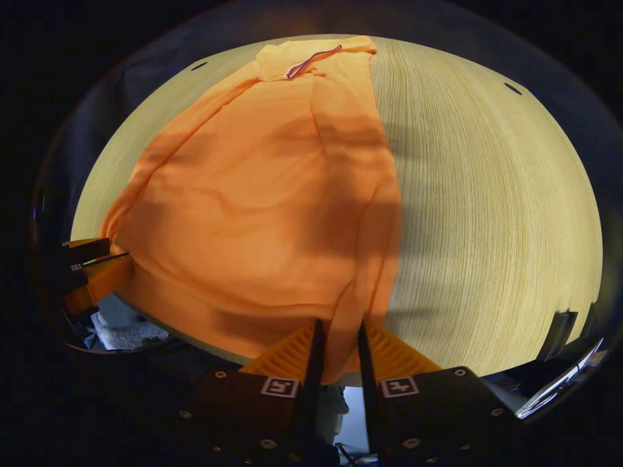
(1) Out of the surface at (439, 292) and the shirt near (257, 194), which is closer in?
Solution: The surface at (439, 292)
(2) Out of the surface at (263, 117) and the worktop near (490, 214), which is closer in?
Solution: The worktop near (490, 214)
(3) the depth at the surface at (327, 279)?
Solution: 14.3 cm
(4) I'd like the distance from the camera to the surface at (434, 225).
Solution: 14.8 cm
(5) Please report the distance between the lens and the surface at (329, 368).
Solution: 11.9 cm
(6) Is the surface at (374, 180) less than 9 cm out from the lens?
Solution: Nope
